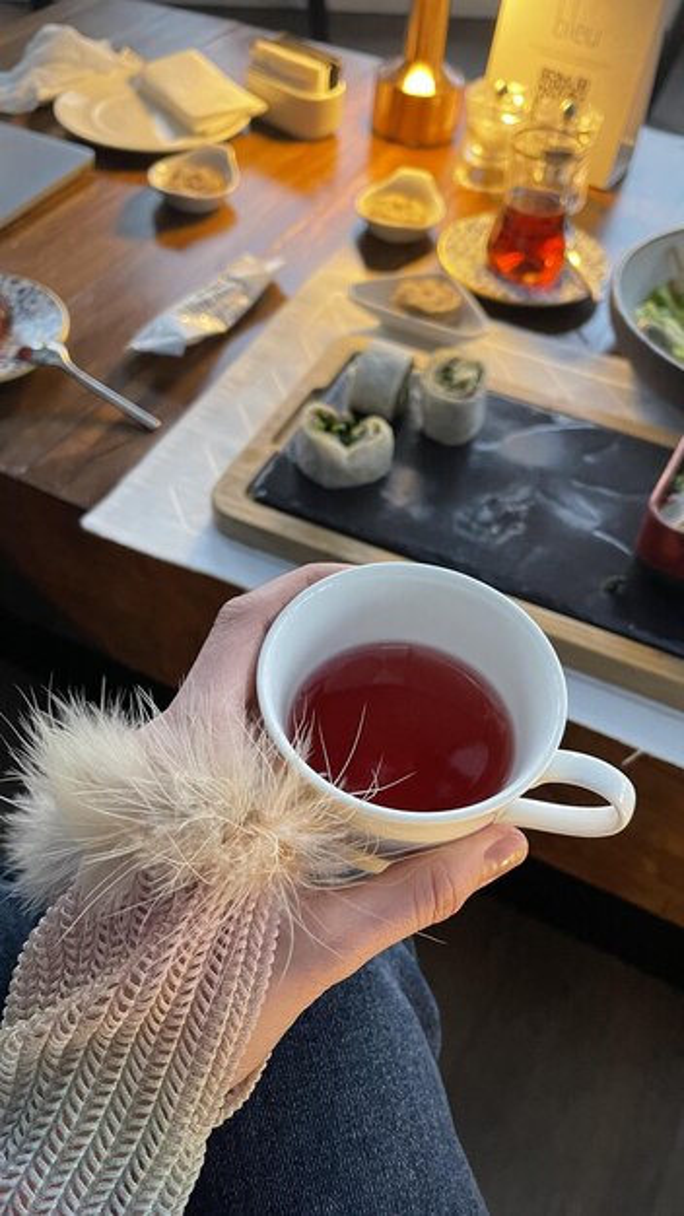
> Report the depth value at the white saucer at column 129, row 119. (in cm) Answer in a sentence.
The camera is 122.3 cm from the white saucer at column 129, row 119.
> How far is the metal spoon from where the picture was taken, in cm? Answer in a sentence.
I'd estimate 95.5 cm.
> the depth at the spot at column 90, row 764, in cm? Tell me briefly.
Close to 64.9 cm.
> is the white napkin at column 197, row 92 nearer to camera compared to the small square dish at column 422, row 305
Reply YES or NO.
NO
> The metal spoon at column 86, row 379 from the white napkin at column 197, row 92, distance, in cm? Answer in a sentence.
I get 39.2 cm.
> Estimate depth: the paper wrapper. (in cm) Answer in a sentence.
I'd say 102.0 cm.
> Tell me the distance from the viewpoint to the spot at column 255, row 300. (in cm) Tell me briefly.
104.2 cm or so.
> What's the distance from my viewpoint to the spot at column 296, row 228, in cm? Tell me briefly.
Around 112.7 cm.
